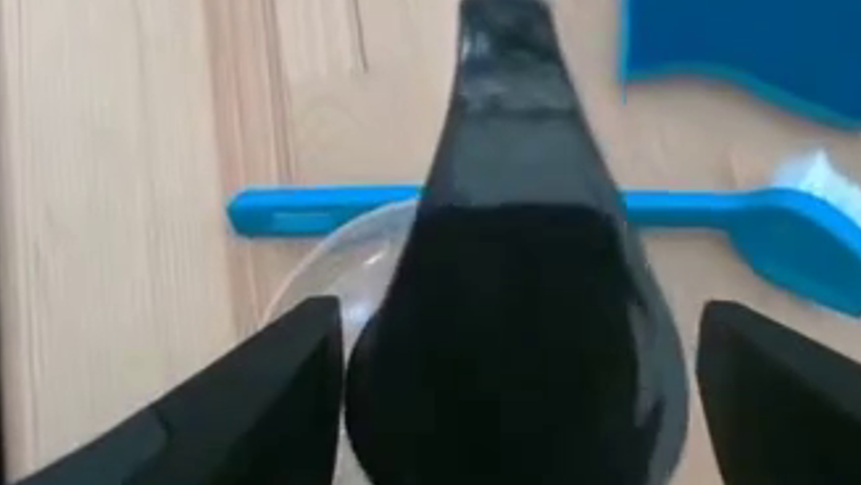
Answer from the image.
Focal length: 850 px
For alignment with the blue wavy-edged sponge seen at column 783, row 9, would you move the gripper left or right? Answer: right
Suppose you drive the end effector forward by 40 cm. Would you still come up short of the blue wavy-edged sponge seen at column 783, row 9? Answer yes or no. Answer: no
